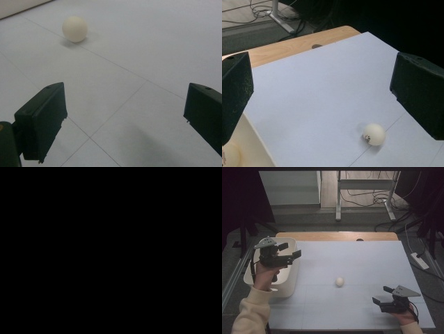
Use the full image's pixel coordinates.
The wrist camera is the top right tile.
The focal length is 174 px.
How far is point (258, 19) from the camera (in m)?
2.029
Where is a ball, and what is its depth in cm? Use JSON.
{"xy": [373, 134], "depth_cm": 31.3}
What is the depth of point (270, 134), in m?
0.310
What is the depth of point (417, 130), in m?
0.383
